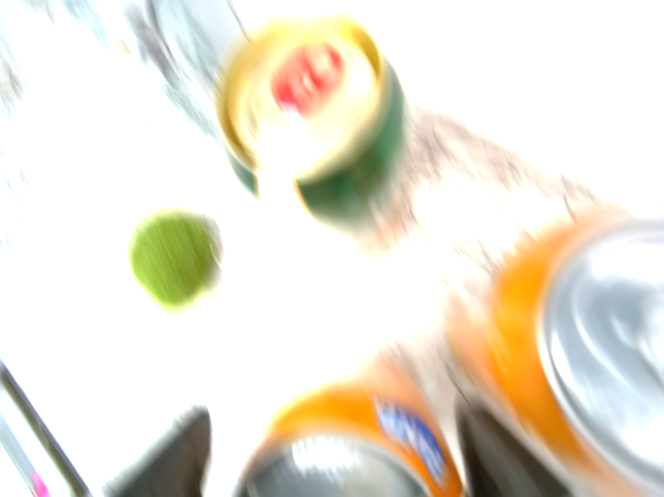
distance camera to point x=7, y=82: 29 cm
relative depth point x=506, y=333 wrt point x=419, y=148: -12 cm
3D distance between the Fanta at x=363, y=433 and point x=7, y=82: 42 cm
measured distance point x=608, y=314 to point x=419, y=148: 15 cm
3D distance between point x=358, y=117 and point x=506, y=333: 7 cm
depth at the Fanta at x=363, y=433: 7 cm
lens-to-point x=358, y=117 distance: 9 cm
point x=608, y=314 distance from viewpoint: 7 cm
